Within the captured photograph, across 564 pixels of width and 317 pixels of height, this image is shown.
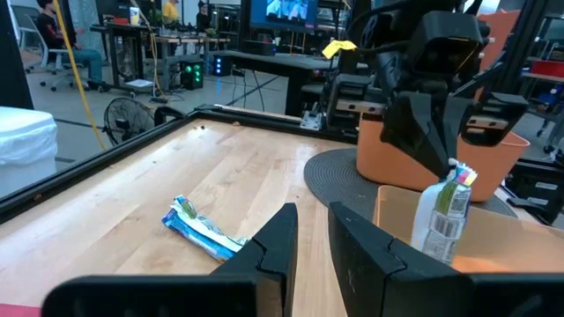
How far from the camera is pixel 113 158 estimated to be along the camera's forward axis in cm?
47.9

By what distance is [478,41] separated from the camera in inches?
9.15

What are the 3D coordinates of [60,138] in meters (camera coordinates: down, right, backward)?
(-0.199, -1.928, -2.429)

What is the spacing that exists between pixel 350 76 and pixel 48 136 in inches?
58.15

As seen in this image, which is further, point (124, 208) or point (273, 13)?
point (273, 13)

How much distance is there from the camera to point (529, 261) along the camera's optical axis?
0.353 meters

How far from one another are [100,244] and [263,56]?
1036 mm

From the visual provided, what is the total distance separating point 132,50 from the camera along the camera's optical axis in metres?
3.558

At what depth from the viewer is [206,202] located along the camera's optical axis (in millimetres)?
407

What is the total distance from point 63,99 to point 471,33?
169.47 inches

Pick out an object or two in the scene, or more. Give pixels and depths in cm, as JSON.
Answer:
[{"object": "silvery granola bar", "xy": [445, 214], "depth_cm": 19.8}]

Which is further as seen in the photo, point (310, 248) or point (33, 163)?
point (33, 163)

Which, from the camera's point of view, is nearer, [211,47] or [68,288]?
[68,288]

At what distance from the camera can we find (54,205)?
0.357 meters

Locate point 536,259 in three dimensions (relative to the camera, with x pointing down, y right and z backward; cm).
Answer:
(12.1, 31.3, -35.1)

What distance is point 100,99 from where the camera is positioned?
3359mm

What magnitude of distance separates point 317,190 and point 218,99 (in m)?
3.702

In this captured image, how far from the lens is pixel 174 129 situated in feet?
2.151
